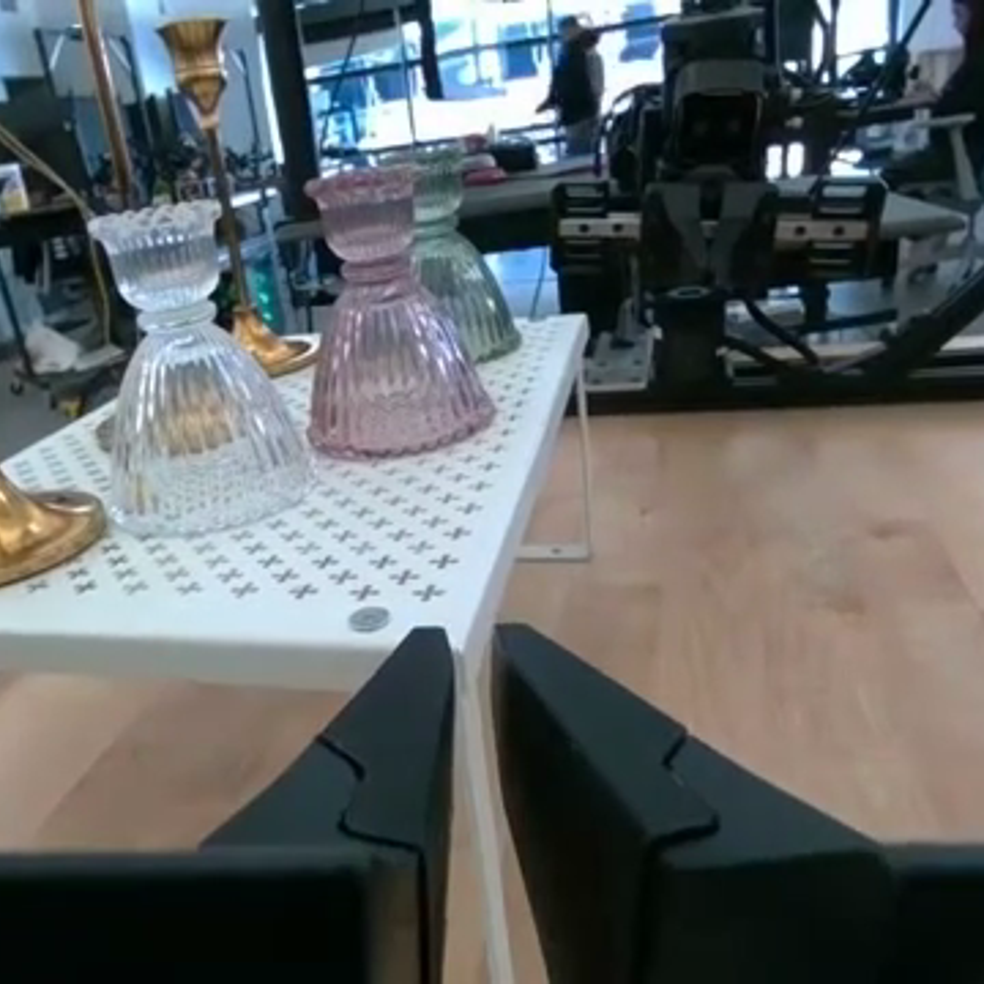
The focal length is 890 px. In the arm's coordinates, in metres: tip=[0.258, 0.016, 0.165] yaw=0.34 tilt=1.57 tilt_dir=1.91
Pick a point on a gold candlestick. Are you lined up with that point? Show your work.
Gold candlestick: at (4, 534)
Spot straight below the gripper: below the picture
Error right in the picture ≈ -0.122 m
Error up in the picture ≈ 0.139 m
Picture right, in the arm's axes = (cos(yaw), sin(yaw)) = (cos(0.34), sin(0.34)) = (0.943, 0.333)
Picture up, in the arm's axes = (-sin(yaw), cos(yaw)) = (-0.333, 0.943)
Move = error right × picture right + error up × picture up = -0.122 × (0.943, 0.333) + 0.139 × (-0.333, 0.943) = (-0.161, 0.090) m
Goal = tip + move = (0.258, 0.016) + (-0.161, 0.090) = (0.097, 0.106) m
Distance to move = √((-0.161)² + 0.090²) = 0.184 m
Lined up (within 0.02 m)? 0.184 ≥ 0.02, so no
